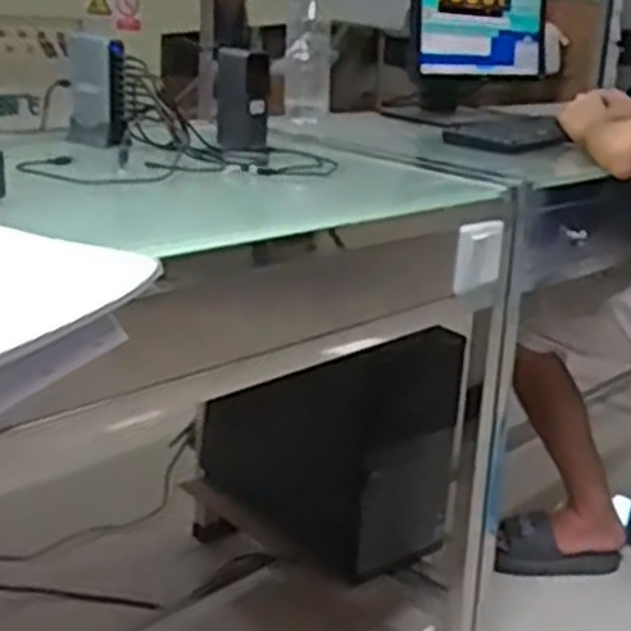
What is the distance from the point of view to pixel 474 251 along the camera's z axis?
1.148m

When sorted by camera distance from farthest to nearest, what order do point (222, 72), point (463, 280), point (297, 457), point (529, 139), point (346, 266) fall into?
point (297, 457) > point (529, 139) > point (222, 72) > point (463, 280) > point (346, 266)

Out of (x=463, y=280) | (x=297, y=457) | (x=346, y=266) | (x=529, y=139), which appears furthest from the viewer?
(x=297, y=457)

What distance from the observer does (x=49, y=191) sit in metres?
1.052

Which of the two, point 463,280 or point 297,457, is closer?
point 463,280

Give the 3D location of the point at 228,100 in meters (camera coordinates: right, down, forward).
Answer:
(-0.117, -0.299, 1.357)

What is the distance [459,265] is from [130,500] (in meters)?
0.853

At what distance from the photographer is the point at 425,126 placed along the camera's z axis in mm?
1755

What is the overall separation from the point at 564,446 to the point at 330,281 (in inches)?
33.45

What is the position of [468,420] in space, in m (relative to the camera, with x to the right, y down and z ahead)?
(0.220, 0.151, 1.371)

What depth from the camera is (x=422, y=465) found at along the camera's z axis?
55.74 inches

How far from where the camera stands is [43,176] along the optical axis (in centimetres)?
107.0

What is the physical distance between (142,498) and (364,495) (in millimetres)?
495

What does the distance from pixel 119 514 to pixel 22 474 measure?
25.8 cm

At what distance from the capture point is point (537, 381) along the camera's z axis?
166.4cm

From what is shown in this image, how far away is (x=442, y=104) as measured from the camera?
72.34 inches

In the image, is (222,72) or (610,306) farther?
(610,306)

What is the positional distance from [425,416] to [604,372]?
2.301 feet

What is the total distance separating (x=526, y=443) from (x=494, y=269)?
88.4cm

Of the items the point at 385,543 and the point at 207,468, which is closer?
the point at 385,543

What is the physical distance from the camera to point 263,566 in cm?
145.2

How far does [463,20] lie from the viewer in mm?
1712

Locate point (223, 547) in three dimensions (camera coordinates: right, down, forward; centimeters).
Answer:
(-15.8, 41.2, 176.3)
